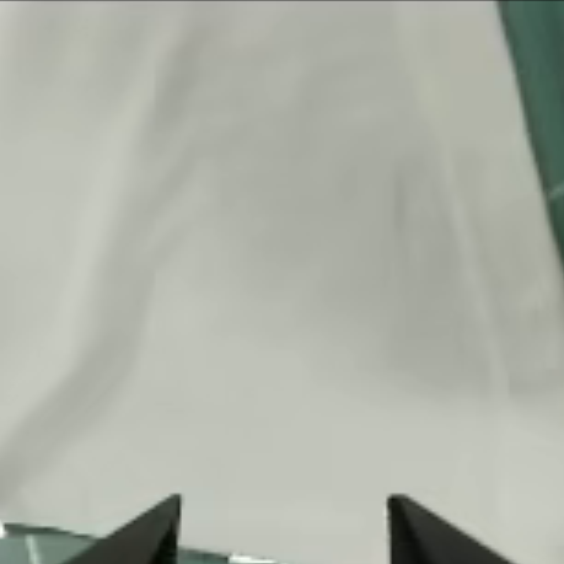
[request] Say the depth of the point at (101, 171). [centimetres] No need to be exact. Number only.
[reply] 25
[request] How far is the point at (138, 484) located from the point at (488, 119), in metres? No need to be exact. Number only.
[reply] 0.18
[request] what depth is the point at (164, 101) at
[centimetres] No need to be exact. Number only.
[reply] 22
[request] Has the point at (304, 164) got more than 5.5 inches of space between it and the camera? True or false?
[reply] true
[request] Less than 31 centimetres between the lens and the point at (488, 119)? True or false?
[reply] true
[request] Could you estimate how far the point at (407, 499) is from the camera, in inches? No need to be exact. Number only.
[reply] 7
